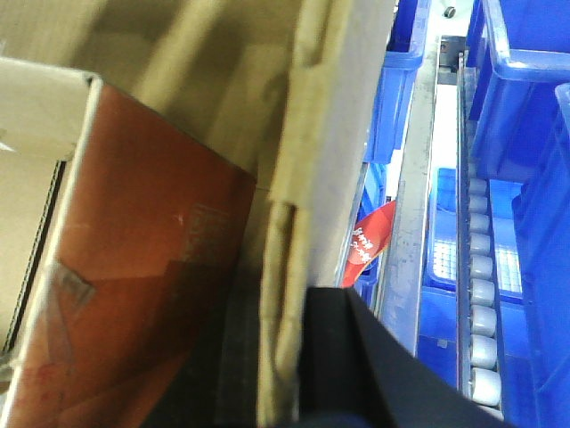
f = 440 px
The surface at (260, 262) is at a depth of 23.9 cm.
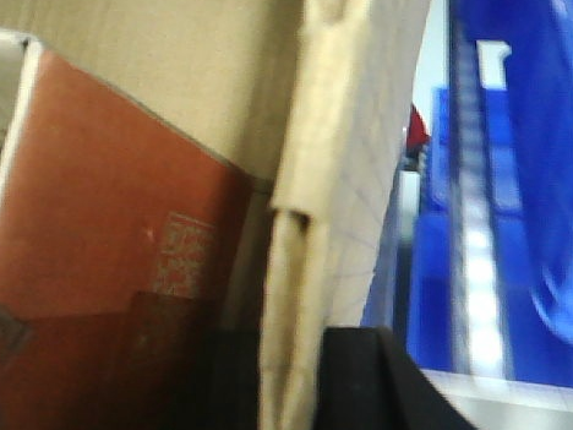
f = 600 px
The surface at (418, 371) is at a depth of 9.5 cm.
